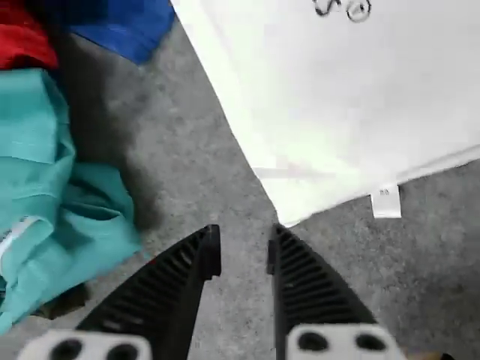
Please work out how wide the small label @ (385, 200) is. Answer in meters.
0.015
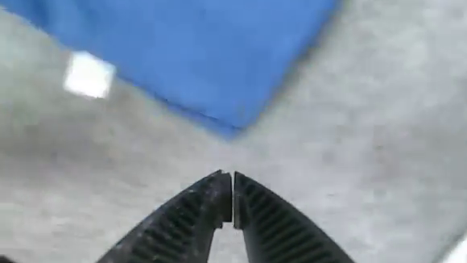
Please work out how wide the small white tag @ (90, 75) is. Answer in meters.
0.022
